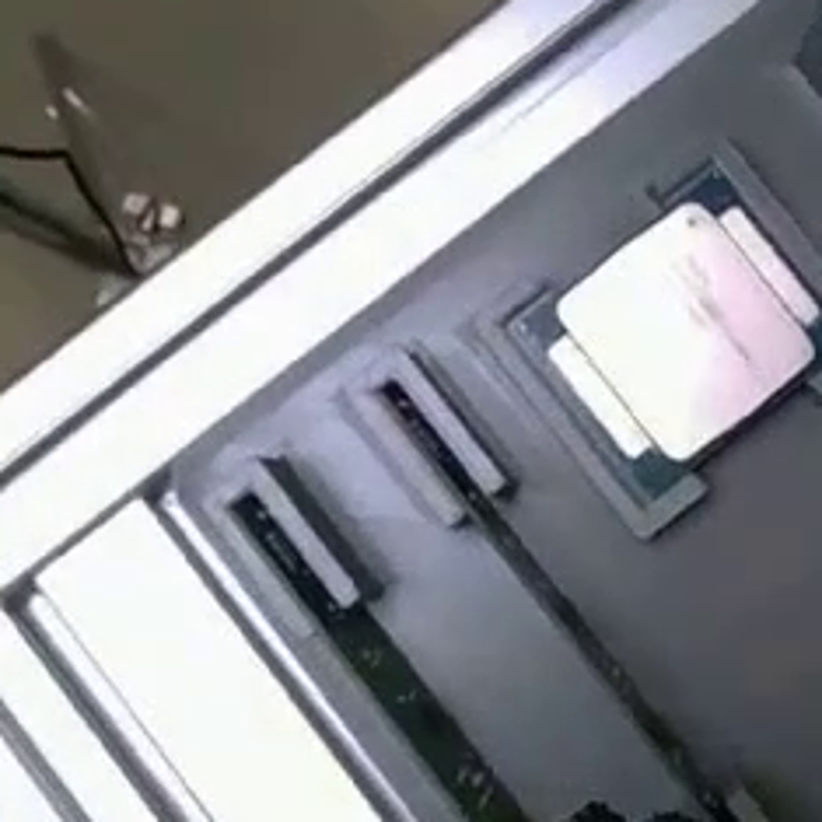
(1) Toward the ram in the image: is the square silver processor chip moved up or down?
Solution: down
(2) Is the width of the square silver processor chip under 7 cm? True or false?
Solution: true
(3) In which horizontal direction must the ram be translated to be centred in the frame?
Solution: left
